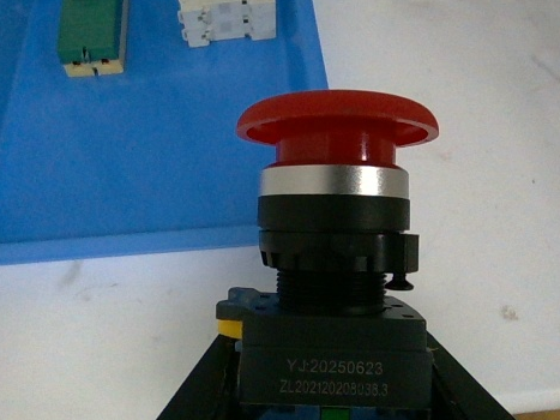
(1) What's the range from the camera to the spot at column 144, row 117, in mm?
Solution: ~358 mm.
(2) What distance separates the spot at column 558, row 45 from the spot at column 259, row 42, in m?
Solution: ~0.250 m.
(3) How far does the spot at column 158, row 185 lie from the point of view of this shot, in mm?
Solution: ~328 mm.
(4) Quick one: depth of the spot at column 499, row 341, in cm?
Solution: ~27.5 cm.
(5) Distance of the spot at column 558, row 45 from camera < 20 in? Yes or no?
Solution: Yes.
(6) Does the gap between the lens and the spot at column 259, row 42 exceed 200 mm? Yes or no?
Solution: Yes.
